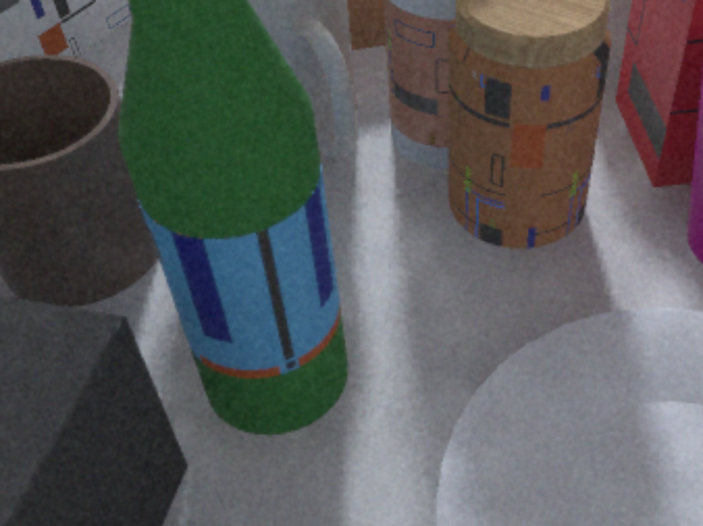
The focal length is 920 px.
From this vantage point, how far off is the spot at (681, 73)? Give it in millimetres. Its depth is about 401 millimeters.
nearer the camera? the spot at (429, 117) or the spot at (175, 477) The nearer one is the spot at (175, 477).
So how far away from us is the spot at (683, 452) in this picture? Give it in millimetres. Maybe 350 millimeters.
